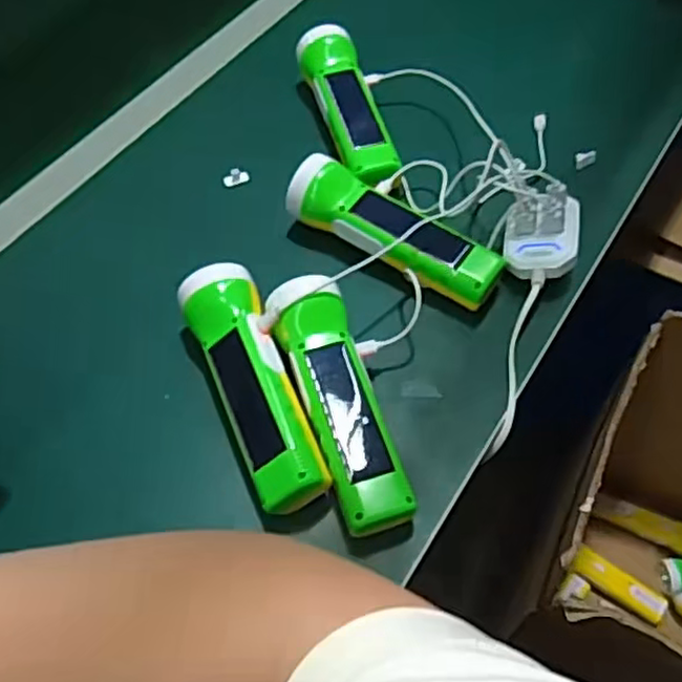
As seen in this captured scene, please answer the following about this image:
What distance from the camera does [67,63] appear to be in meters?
0.763

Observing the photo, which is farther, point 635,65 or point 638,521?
point 638,521

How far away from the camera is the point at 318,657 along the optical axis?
0.749 ft

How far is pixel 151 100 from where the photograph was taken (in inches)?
25.56

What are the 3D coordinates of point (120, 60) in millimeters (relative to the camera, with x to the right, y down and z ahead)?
(-251, -319, 785)

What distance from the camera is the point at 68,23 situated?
2.564 feet

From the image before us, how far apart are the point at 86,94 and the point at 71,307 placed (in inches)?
13.77

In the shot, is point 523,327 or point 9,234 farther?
point 9,234

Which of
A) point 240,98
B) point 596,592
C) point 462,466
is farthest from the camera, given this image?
point 596,592

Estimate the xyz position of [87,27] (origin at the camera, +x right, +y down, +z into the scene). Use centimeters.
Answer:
(-28.8, -35.6, 78.6)

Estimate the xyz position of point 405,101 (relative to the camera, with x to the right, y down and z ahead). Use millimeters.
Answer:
(60, -222, 641)

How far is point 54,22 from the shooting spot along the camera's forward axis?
0.777 m

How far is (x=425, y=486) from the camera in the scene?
0.438 metres

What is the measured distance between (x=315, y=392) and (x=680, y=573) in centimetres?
89.1

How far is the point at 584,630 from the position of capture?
758mm

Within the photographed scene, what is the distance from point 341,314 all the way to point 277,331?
0.145 feet

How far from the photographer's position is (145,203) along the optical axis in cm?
57.4

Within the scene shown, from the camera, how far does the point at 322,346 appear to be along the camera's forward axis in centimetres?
45.0

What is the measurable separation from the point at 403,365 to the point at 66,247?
0.920ft

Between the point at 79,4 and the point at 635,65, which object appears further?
the point at 79,4

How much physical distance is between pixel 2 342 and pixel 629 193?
50.3 cm

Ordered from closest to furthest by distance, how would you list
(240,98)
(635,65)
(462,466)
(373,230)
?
1. (462,466)
2. (373,230)
3. (240,98)
4. (635,65)

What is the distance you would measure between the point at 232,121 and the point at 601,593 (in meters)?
0.863
